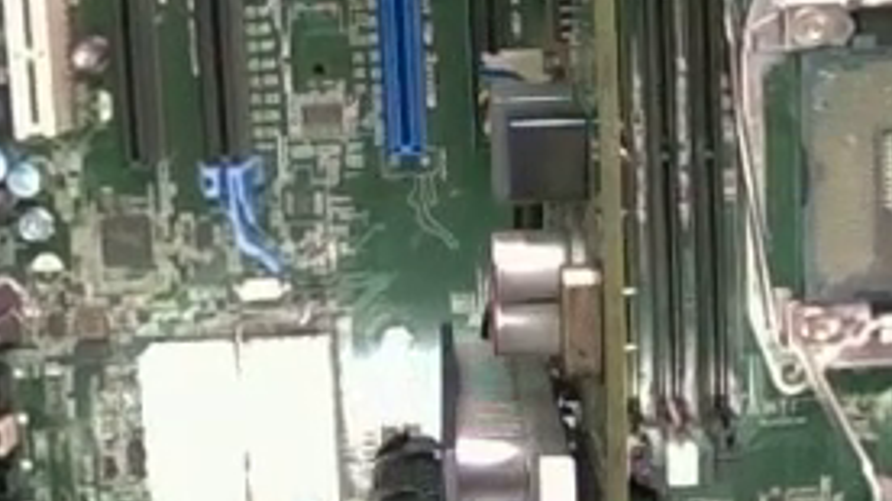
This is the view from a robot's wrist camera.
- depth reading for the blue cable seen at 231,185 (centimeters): 28.4
